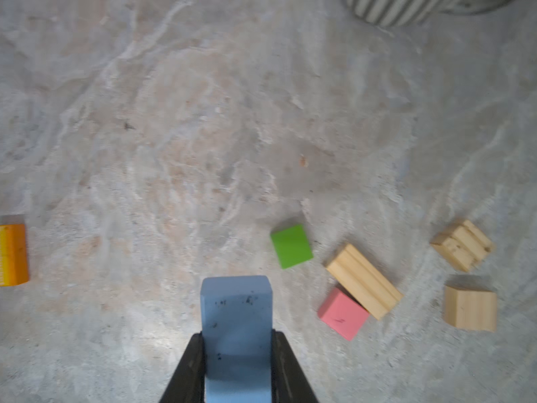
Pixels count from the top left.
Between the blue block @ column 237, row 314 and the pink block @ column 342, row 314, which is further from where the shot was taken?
pink block

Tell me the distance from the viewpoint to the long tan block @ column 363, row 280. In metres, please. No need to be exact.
0.19

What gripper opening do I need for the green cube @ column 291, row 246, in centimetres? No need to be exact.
3

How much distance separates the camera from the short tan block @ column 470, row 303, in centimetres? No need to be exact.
19

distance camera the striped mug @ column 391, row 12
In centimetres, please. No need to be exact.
17

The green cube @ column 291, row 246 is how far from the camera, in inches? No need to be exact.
8

